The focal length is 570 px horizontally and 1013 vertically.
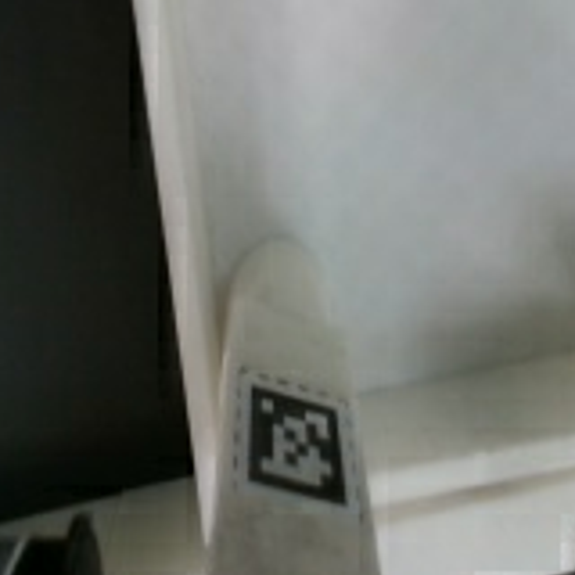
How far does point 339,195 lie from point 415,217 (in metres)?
0.024

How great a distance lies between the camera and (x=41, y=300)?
178mm

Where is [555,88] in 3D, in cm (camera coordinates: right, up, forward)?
(7.8, 3.3, 16.4)

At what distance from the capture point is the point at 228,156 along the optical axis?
0.546 feet

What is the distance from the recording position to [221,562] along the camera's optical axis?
0.322 ft

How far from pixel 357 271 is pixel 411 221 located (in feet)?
0.061

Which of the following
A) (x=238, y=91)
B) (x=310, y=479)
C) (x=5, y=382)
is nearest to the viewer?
(x=310, y=479)

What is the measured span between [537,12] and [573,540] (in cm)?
8.9

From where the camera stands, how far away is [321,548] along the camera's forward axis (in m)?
0.104

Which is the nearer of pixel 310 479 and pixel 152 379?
pixel 310 479

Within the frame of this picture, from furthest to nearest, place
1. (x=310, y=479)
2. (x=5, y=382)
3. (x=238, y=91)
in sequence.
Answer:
(x=5, y=382), (x=238, y=91), (x=310, y=479)

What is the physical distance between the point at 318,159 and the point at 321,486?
69 millimetres

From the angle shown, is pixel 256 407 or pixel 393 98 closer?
pixel 256 407

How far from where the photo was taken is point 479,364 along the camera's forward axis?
0.608 ft

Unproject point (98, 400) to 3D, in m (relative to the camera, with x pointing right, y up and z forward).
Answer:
(-0.061, -0.021, 0.187)

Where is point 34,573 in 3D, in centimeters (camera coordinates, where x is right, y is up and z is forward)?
(-3.4, -2.1, 7.7)

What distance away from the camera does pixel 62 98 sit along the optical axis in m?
0.163

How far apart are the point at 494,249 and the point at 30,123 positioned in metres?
0.140

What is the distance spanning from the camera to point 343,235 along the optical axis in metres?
0.174

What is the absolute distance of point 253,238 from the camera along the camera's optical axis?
0.173 m

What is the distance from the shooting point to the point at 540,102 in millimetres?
165

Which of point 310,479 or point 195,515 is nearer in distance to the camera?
point 310,479

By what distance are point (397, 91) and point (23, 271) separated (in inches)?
4.57
